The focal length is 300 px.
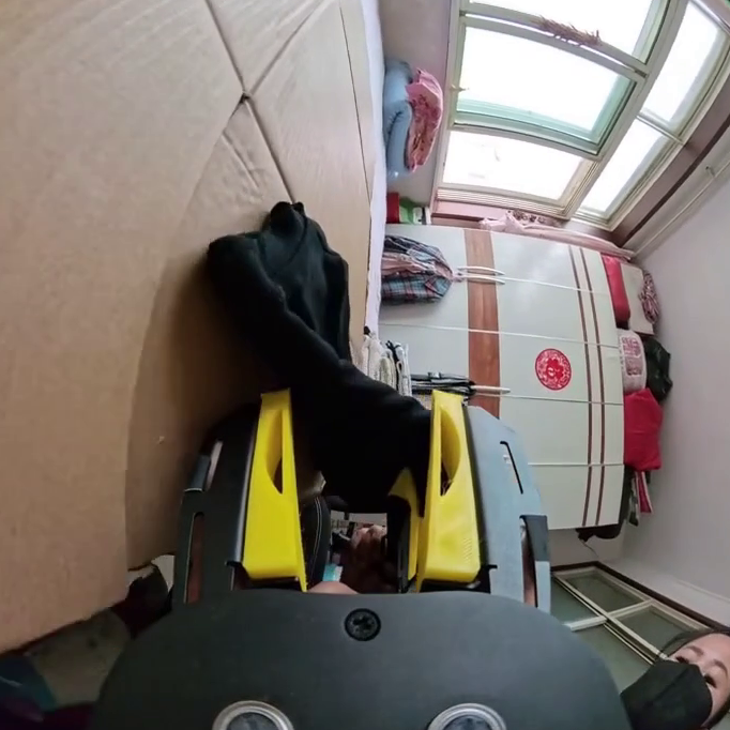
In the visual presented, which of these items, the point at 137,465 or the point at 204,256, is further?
the point at 204,256

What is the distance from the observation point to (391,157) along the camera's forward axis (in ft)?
6.24

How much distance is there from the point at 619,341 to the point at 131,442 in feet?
12.69

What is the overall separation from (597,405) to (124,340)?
3474 millimetres

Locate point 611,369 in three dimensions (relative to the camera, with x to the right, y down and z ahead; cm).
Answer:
(261.7, -0.7, 258.5)

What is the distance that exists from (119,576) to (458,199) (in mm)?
4077

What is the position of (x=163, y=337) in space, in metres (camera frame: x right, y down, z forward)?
(-0.101, -0.016, 0.131)

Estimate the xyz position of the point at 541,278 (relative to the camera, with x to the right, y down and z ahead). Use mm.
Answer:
(1870, -941, 2854)

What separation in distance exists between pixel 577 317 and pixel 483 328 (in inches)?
44.14

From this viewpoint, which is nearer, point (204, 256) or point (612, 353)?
point (204, 256)

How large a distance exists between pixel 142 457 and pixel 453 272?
3104mm

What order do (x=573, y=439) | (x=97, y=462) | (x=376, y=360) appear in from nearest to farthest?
(x=97, y=462) < (x=376, y=360) < (x=573, y=439)

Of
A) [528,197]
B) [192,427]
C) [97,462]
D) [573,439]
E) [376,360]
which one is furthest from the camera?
[528,197]

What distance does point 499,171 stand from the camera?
9.781 feet

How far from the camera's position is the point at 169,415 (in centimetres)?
13.6

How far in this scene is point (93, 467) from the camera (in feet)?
0.28

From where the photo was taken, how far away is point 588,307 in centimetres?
274.2

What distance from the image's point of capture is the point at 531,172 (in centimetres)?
288.4

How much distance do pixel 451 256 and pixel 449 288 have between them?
1.279ft

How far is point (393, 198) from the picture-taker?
9.986 ft

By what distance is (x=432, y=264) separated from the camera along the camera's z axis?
271.3 centimetres

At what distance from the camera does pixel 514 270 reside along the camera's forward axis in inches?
113.83
